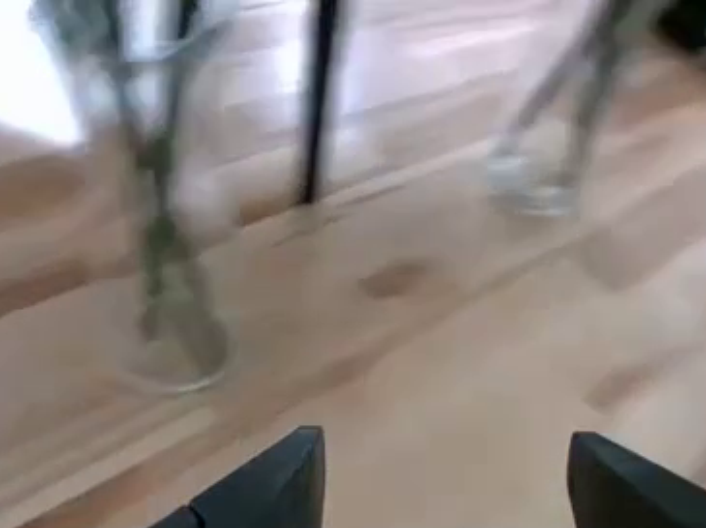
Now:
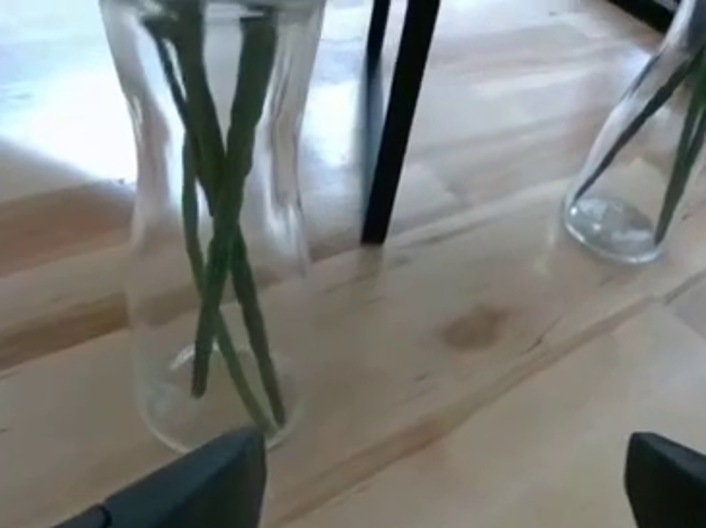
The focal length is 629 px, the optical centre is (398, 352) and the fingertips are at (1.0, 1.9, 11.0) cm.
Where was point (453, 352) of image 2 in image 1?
[374, 301]
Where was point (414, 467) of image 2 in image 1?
[335, 397]
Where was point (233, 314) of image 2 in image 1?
[174, 274]
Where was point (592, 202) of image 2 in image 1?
[512, 161]
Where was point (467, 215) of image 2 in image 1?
[399, 174]
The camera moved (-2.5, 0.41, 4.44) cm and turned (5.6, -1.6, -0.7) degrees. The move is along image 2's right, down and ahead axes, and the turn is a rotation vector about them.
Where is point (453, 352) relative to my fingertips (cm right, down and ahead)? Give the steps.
Same point in image 1: (374, 301)
Lens distortion: small
Corrected for the turn = (374, 301) rotated by (-5.6, 1.6, 0.7) degrees = (392, 362)
Shift in x = 392 - 453 = -61 px
Pixels from centre = 392 - 398 = -6 px
Depth = (focal length * move right - pixels from centre * move ahead) / shift = (629 * (-2.5) - (-6) * 4.44) / (-61) = (-1572.5 - (-26.64)) / (-61) = -1545.86 / (-61) = 25.3 cm
Right of the camera = (x - centre x) * depth / focal length = (453 - 398) * 25.3 / 629 = 2.2 cm
Down from the camera = (y - centre y) * depth / focal length = (352 - 352) * 25.3 / 629 = 0.0 cm
Offset = (right, down, depth) - fingertips = (2.2, 0.0, 25.3) - (1.0, 1.9, 11.0) = (1.2, -1.9, 14.3) cm
Between the fingers? no
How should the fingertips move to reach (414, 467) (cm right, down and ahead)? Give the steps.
Same point in image 1: (335, 397)
Lens distortion: small
Corrected for the turn = (335, 397) rotated by (-5.6, 1.6, 0.7) degrees = (351, 459)
Shift in x = 351 - 414 = -63 px
Pixels from centre = 351 - 398 = -47 px
Depth = (focal length * move right - pixels from centre * move ahead) / shift = (629 * (-2.5) - (-47) * 4.44) / (-63) = (-1572.5 - (-208.68)) / (-63) = -1363.82 / (-63) = 21.6 cm
Right of the camera = (x - centre x) * depth / focal length = (414 - 398) * 21.6 / 629 = 0.5 cm
Down from the camera = (y - centre y) * depth / focal length = (467 - 352) * 21.6 / 629 = 3.9 cm
Offset = (right, down, depth) - fingertips = (0.5, 3.9, 21.6) - (1.0, 1.9, 11.0) = (-0.5, 2.0, 10.6) cm
Between the fingers? no
